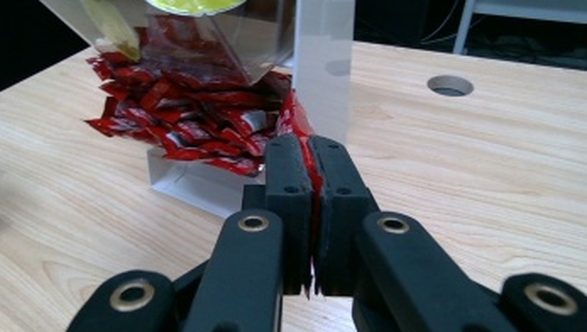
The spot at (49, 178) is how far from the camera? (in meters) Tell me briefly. Estimated at 0.342 m.
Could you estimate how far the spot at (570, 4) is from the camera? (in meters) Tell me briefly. Close to 1.464 m.
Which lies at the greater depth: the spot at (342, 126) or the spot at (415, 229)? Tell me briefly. The spot at (342, 126), I'd say.
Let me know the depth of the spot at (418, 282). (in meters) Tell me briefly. Depth: 0.059 m.
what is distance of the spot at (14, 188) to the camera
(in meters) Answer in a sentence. It's roughly 0.333 m from the lens.
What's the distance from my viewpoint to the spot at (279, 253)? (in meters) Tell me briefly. 0.065 m from the camera.
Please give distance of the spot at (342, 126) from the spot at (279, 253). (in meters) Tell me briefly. About 0.266 m apart.
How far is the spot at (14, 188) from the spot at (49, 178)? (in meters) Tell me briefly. 0.032 m
